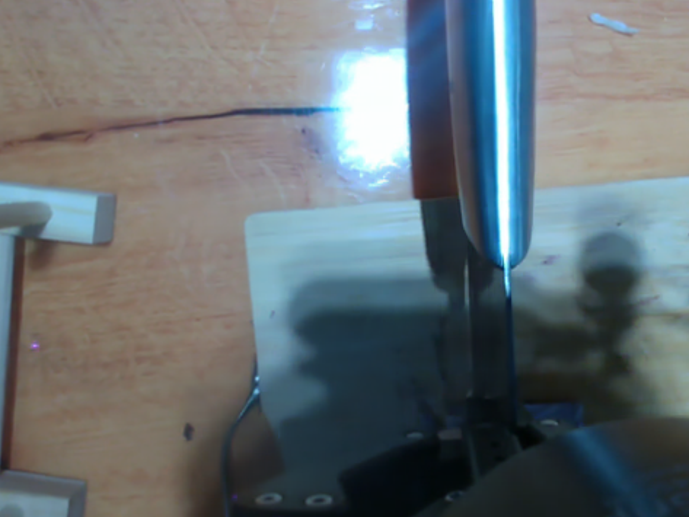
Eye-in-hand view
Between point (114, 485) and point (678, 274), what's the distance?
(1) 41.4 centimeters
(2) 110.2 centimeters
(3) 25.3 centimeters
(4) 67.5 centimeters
3

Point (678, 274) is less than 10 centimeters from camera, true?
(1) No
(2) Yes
1

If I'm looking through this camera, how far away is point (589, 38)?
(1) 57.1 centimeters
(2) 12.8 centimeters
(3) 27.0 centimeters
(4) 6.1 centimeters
3

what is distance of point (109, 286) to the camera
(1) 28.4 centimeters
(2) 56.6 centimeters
1

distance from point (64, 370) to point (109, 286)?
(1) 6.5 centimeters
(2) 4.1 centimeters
2

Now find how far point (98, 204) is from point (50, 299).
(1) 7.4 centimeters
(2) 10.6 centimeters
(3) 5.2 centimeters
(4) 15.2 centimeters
3

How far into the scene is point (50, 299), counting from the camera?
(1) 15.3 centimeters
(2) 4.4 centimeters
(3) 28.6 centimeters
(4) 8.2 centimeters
3

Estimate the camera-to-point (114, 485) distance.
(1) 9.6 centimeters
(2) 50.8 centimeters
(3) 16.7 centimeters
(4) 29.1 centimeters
4

